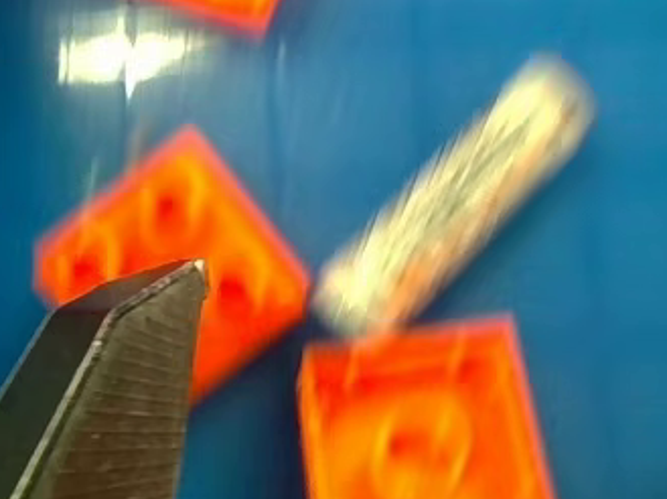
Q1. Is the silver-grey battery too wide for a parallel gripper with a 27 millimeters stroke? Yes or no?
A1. No.

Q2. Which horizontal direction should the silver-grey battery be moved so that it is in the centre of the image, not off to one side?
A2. Left.

